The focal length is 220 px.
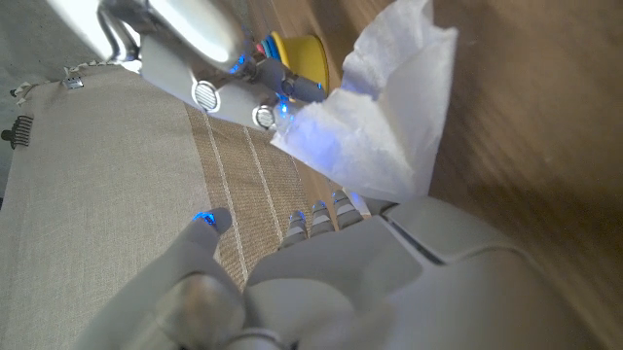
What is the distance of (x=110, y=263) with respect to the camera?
0.54 m

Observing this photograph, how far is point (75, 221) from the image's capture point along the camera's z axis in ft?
1.91

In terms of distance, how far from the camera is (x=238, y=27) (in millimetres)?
88

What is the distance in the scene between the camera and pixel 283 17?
1.187ft

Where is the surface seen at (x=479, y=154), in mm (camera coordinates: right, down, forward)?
(75, -10, 94)

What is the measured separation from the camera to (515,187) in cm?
8.4

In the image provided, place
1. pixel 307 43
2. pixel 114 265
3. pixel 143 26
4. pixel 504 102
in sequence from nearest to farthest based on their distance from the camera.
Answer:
pixel 504 102, pixel 143 26, pixel 307 43, pixel 114 265

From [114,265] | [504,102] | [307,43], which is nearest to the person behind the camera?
[504,102]

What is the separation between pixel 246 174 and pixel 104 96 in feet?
1.90

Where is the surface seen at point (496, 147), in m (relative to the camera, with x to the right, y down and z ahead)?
(0.076, -0.012, 0.087)

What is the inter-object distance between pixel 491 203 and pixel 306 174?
0.44m

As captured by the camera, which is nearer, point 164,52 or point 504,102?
point 504,102

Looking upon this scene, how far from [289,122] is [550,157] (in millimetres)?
100

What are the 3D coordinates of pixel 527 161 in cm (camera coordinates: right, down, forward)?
(7.9, -0.6, 7.8)

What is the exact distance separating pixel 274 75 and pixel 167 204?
0.60 m

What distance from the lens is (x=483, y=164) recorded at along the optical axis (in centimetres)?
9.4

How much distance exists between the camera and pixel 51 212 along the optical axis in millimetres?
589

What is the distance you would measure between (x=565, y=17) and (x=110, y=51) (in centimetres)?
17.8

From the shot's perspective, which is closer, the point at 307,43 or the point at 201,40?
the point at 201,40

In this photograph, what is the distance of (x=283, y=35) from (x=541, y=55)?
40.0cm

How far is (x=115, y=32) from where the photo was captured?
0.10 meters

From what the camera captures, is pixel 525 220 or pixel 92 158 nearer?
pixel 525 220

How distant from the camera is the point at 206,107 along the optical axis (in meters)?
0.12
